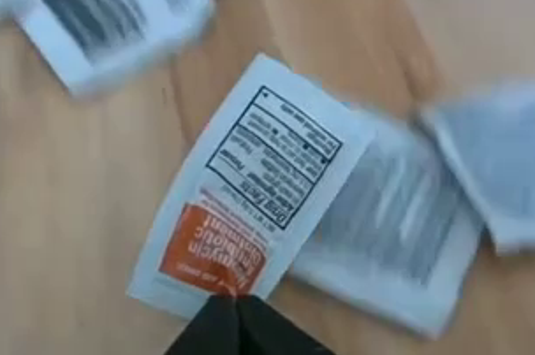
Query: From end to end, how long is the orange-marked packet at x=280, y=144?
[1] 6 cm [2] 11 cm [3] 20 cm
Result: [1] 6 cm
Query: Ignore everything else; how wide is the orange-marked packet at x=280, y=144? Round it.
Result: 3 cm.
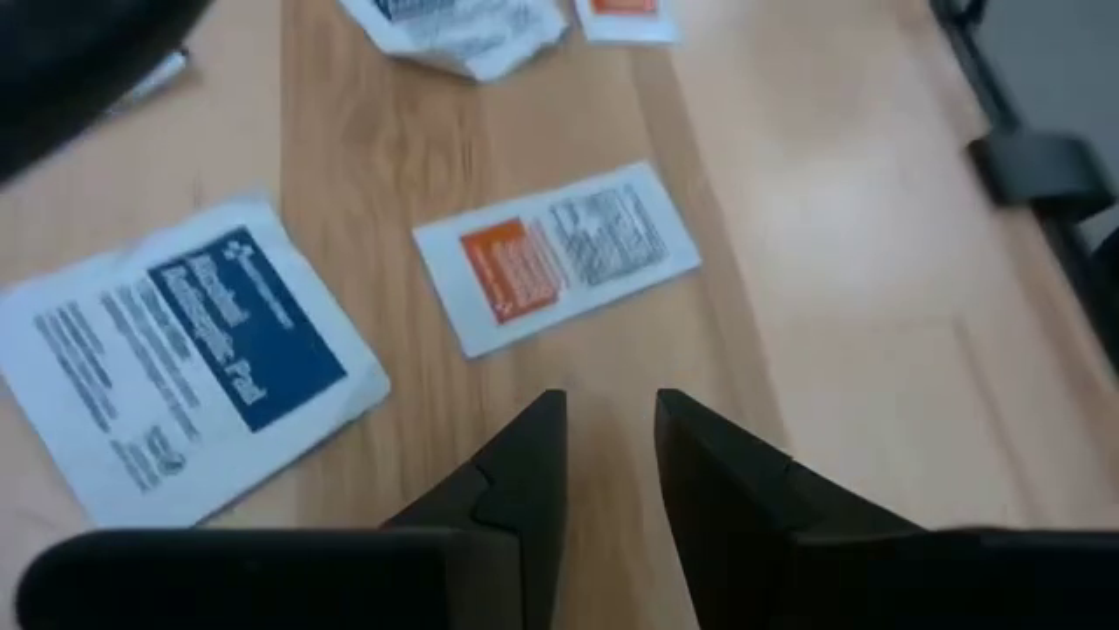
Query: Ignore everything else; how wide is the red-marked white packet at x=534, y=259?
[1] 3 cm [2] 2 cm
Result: [1] 3 cm
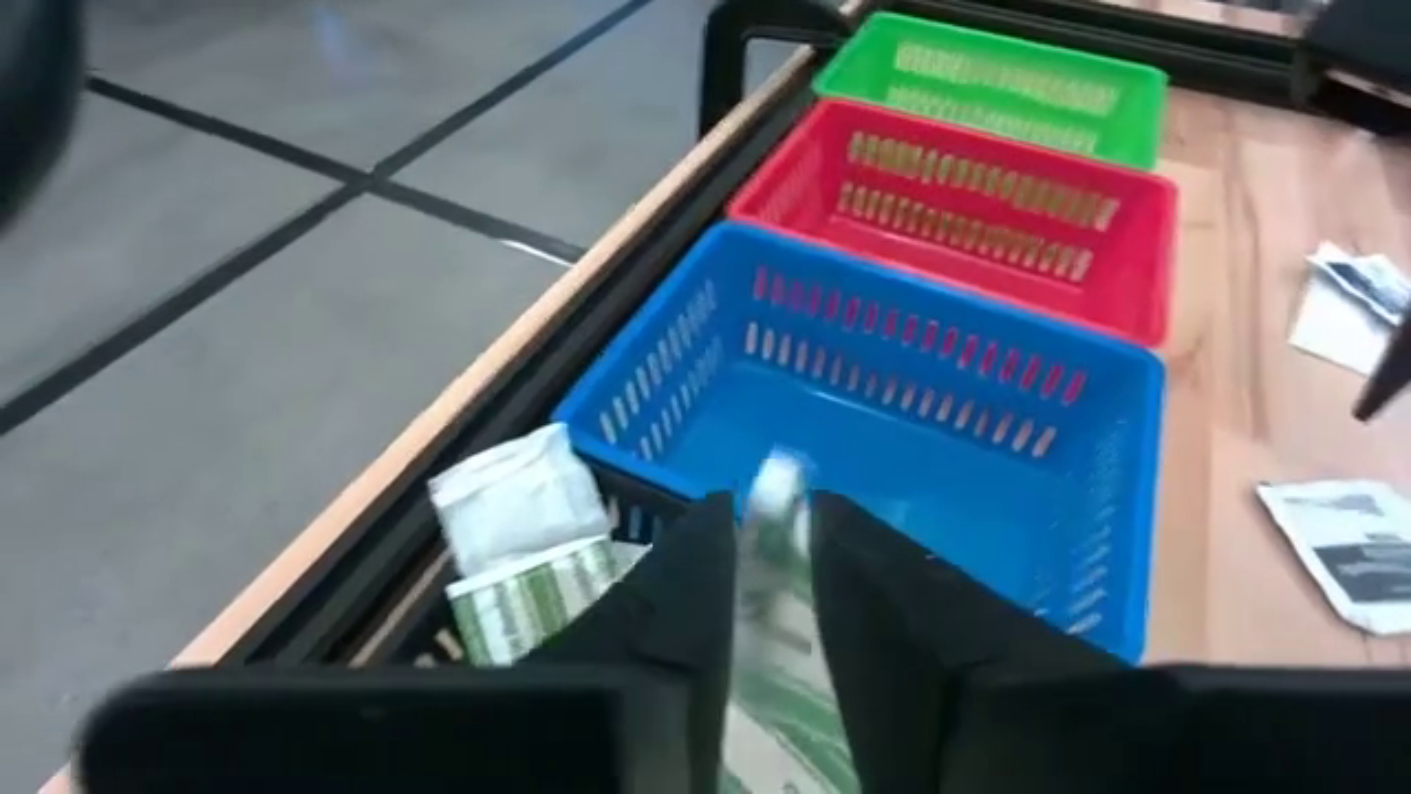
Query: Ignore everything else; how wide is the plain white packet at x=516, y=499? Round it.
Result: 3 cm.
